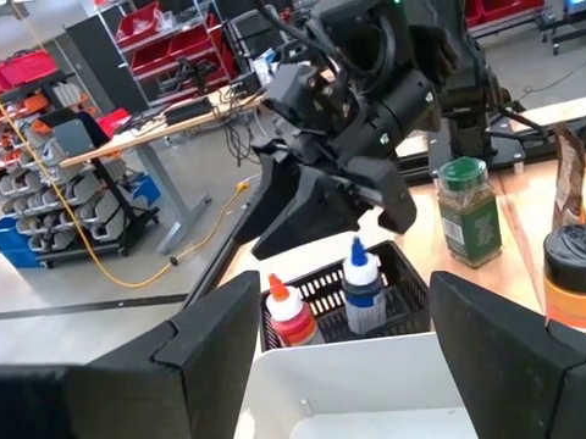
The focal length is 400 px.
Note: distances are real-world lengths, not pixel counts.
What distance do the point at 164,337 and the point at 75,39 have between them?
563.8 cm

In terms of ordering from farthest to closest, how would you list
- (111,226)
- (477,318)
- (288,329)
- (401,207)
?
(111,226) → (288,329) → (401,207) → (477,318)

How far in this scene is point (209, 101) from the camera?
2.074 metres

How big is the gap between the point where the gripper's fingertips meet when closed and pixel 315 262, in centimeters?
40.9

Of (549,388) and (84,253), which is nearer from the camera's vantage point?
(549,388)

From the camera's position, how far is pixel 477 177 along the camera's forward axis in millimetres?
359

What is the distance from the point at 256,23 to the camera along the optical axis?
3533 mm

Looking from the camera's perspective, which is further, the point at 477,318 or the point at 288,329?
the point at 288,329

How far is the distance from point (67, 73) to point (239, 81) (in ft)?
4.705

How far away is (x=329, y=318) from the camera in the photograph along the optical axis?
0.413 m

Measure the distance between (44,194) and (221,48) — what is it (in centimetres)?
210.2

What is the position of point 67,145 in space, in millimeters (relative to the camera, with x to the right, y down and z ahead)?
(-1320, -433, 2372)

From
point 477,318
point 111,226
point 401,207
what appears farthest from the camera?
point 111,226

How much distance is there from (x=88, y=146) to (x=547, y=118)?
2.377 m

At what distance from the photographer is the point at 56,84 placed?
2502 millimetres

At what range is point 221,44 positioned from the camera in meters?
3.829

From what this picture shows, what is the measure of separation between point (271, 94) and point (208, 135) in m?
4.753

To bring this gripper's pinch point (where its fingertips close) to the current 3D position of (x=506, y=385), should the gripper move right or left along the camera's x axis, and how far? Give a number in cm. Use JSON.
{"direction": "right", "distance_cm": 2.4}

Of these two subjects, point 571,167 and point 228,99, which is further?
point 228,99

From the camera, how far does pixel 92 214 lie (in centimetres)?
272.8

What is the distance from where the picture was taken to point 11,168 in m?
2.727

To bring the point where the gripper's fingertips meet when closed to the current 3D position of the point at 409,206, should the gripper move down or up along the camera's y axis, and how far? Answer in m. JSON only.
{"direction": "up", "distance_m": 0.029}

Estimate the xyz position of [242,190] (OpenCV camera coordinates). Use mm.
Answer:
(-388, -222, 3086)

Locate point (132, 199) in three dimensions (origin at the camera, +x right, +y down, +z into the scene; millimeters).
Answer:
(-1225, -154, 3077)

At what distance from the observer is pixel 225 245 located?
0.611 meters

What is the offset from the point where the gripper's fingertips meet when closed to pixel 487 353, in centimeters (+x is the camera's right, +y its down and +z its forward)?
(2.3, 0.7, -3.2)

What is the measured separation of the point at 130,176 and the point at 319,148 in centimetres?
337.5
